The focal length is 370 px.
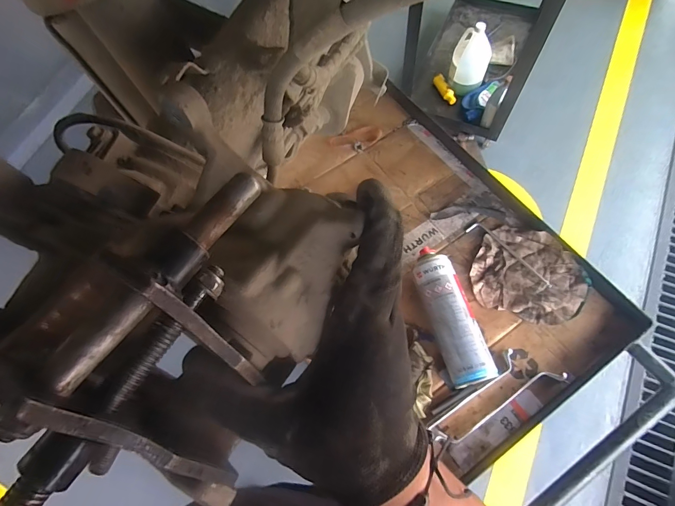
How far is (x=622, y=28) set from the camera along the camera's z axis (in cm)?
178.8

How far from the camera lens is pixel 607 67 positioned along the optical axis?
5.591 ft

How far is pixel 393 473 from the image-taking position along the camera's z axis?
186 mm

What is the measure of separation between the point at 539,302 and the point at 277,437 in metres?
0.545

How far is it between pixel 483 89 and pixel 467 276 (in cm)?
131.9

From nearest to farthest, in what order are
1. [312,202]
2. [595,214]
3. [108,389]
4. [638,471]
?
[108,389] < [312,202] < [638,471] < [595,214]

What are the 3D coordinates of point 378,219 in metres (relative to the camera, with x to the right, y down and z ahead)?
(0.019, -0.016, 0.170)

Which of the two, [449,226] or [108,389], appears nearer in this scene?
[108,389]

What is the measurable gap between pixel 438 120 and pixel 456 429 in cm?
142.7

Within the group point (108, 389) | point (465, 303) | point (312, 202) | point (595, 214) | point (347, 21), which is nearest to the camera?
point (108, 389)

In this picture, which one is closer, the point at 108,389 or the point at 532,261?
the point at 108,389

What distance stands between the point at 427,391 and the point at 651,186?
5.073 ft

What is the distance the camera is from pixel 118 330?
12.2 cm

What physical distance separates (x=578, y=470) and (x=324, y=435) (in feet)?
1.694

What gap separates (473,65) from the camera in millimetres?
1568

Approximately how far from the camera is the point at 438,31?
180.1 cm

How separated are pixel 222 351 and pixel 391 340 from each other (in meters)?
0.078

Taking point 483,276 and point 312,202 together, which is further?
point 483,276

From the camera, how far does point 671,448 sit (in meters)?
1.137

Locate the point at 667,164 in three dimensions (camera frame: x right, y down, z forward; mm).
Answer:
(1359, -366, 1517)

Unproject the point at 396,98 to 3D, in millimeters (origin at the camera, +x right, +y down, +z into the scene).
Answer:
(123, -324, 772)

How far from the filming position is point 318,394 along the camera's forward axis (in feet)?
0.571

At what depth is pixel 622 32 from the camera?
178.1 cm
